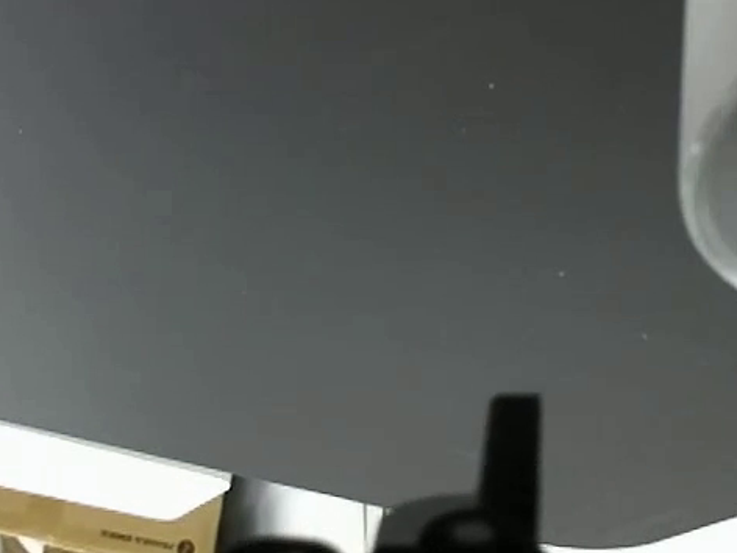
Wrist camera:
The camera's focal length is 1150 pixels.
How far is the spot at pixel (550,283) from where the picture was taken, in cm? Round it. 43 centimetres.
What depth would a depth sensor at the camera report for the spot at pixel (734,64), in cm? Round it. 12 centimetres.
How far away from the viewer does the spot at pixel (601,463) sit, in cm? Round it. 60 centimetres.
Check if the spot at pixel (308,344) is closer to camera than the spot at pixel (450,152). No.
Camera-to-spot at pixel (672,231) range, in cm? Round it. 38 centimetres.
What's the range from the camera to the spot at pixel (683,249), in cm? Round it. 39 centimetres.
